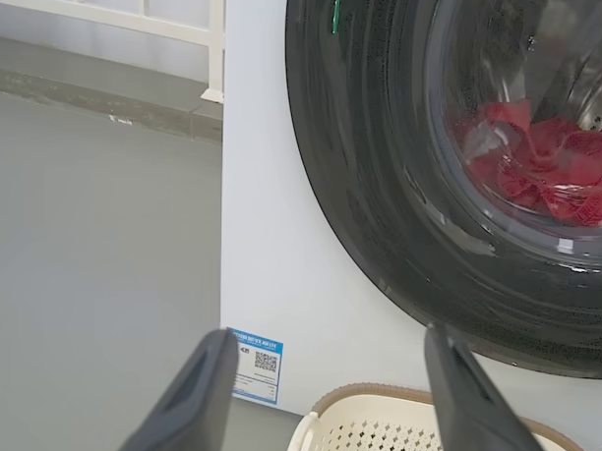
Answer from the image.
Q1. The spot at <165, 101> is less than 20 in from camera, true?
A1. no

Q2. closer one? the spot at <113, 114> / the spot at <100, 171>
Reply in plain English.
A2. The spot at <113, 114> and the spot at <100, 171> differ in depth, and the closer of them is the spot at <100, 171>.

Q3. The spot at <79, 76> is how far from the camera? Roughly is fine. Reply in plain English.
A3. The spot at <79, 76> lies at roughly 48 in from the camera.

